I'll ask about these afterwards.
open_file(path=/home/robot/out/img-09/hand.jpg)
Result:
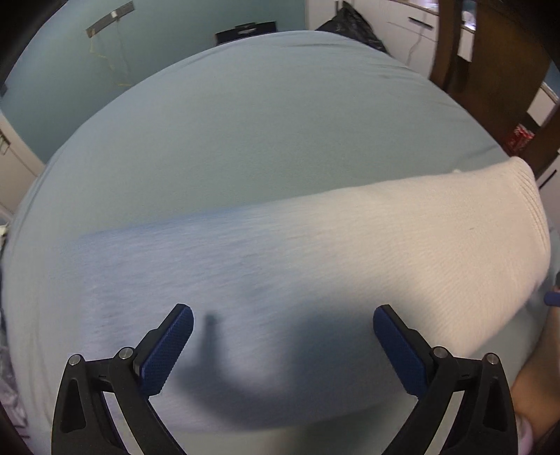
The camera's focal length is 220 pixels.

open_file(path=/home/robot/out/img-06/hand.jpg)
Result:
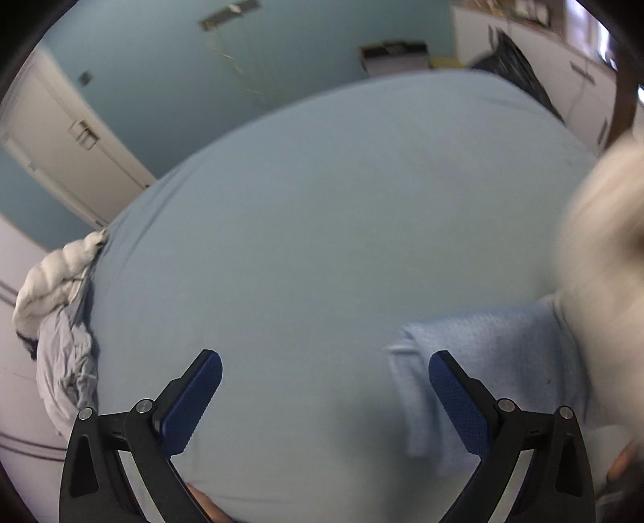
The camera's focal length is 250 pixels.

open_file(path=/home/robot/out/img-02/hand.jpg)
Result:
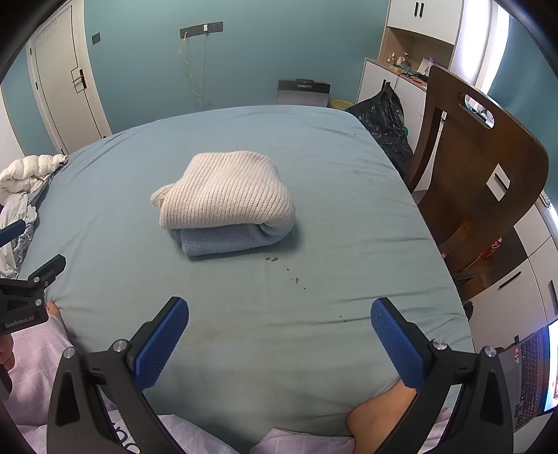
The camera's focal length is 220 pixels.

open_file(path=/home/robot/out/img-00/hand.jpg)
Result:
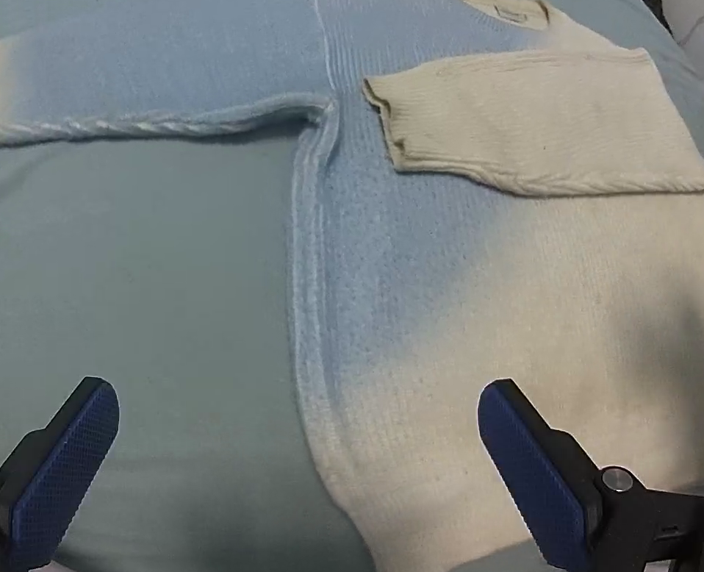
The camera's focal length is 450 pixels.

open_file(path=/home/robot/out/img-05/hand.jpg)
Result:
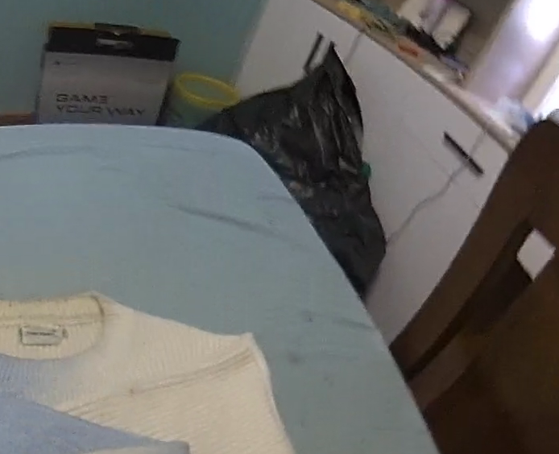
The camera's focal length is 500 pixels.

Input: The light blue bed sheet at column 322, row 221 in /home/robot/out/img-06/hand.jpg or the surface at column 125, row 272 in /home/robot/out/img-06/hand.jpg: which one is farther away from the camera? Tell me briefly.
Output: The surface at column 125, row 272 in /home/robot/out/img-06/hand.jpg is more distant.
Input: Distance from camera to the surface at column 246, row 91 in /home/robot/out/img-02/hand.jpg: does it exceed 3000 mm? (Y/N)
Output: N
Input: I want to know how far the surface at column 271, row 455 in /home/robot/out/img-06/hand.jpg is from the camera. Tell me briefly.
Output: Around 276 mm.
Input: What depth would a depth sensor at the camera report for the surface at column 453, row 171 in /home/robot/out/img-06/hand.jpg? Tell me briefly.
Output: It's 368 mm away.
